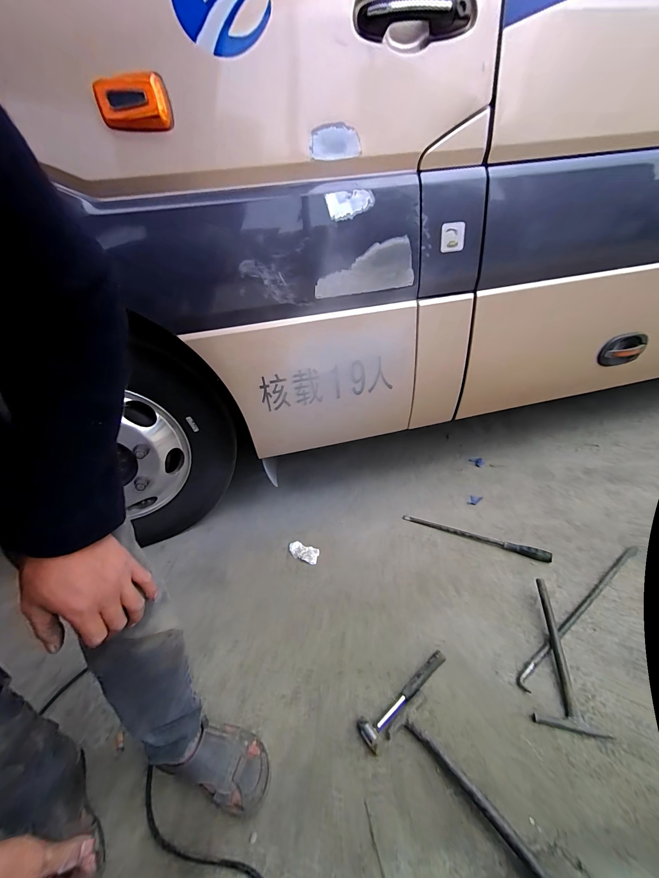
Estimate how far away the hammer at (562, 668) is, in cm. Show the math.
Opposite edges: (536, 579), (606, 739)
Physical span across the line of sight ≈ 39.0 cm
Apparent span = √((606 - 536)² + (739 - 579)²) = 175 px
Focal length ≈ 310 px
Distance = focal length · physical span / apparent span = 310 · 39.0 / 175 = 69.1 cm
